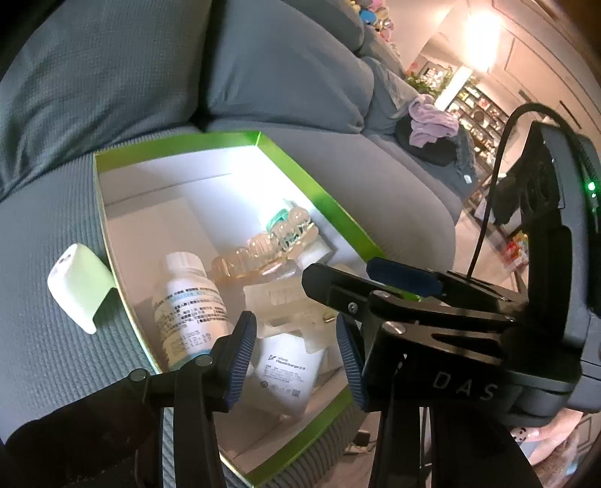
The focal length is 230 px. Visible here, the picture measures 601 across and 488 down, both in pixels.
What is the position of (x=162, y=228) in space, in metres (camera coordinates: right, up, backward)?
(-0.137, 0.028, -0.206)

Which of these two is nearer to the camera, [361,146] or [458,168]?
[361,146]

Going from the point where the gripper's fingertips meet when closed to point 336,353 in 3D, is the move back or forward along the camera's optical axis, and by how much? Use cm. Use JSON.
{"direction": "forward", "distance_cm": 5.6}

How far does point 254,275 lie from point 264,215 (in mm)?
101

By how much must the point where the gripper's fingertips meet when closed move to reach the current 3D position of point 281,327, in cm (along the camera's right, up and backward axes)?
(-1.1, -1.0, -1.2)

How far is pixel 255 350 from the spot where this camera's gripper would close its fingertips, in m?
0.038

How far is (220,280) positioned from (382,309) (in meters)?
0.153

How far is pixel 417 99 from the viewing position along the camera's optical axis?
1004 mm

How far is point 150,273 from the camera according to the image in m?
0.175

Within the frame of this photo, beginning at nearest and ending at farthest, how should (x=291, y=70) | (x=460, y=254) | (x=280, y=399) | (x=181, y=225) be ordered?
(x=280, y=399) < (x=181, y=225) < (x=291, y=70) < (x=460, y=254)

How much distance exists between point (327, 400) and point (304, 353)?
0.138ft

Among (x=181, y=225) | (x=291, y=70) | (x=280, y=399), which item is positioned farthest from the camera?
(x=291, y=70)

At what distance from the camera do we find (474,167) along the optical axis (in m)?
0.978

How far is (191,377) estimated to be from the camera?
0.212 ft

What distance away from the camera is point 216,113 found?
39.4 centimetres

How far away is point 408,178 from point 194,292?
2.514 ft

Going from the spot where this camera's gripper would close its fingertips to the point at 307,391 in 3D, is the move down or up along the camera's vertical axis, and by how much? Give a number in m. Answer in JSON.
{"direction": "down", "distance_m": 0.054}

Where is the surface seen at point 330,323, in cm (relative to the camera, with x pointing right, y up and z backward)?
(2.2, -4.4, -14.9)

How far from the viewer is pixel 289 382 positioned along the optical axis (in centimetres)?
13.5

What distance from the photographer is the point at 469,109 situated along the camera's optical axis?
9.252 feet

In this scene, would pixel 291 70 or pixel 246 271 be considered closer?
pixel 246 271

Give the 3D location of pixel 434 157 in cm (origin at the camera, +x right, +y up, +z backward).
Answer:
(75.3, 55.3, -103.9)

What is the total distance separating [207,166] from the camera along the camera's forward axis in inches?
9.92

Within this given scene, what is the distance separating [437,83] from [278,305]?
4.877 meters

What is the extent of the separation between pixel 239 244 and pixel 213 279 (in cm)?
5.5

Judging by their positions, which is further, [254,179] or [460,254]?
[460,254]

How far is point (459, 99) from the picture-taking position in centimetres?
283.1
